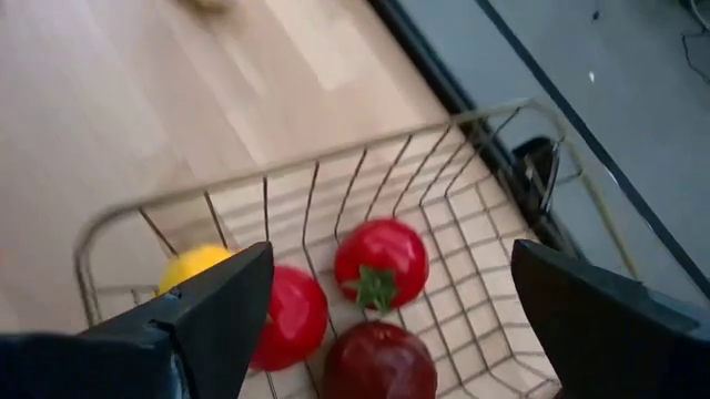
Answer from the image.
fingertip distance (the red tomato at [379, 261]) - 148 millimetres
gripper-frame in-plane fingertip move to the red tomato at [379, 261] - right by 7 millimetres / down by 74 millimetres
